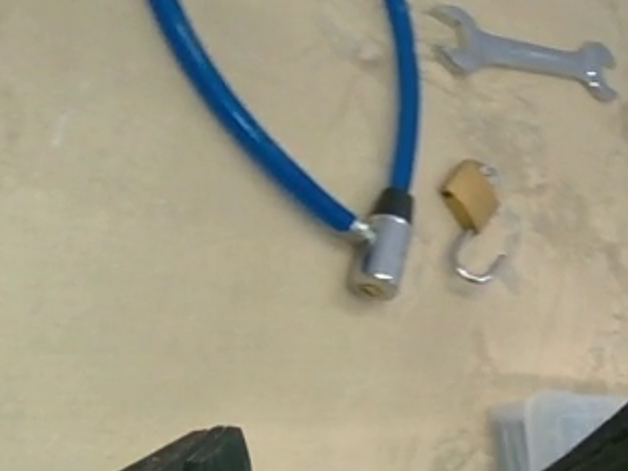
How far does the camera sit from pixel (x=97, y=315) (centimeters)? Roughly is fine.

37 centimeters, roughly.

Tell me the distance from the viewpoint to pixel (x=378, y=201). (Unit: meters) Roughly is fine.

Depth: 0.47 meters.

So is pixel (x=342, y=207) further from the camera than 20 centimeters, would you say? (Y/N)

Y

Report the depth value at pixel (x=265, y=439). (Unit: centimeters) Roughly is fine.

Approximately 40 centimeters.

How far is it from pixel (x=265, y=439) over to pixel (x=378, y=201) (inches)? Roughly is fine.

Somewhere around 6 inches.

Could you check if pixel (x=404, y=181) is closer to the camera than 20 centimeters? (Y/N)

N

